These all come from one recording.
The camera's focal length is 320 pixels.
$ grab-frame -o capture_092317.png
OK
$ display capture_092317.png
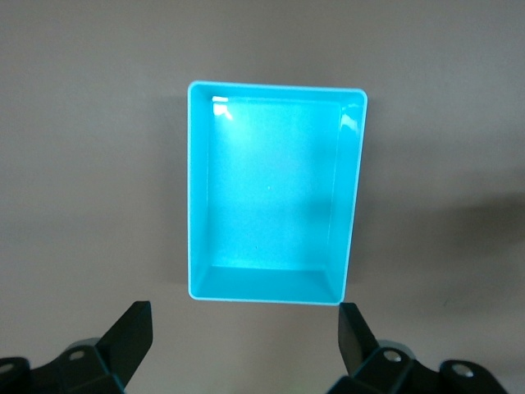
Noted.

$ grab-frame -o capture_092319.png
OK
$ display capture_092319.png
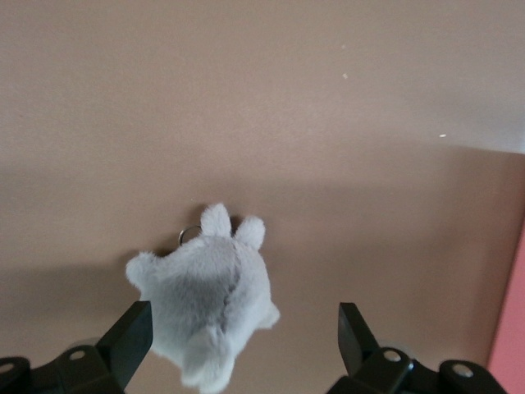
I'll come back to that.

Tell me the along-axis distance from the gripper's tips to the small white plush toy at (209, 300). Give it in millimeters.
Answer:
33 mm.
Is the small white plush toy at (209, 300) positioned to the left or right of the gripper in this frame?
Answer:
Left.
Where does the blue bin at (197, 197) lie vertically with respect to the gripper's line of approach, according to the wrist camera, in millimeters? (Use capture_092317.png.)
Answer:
Up 36 mm.
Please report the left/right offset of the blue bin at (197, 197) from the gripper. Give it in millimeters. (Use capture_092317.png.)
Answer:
Left 96 mm.
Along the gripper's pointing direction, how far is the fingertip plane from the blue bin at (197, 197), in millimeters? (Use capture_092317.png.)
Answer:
340 mm.
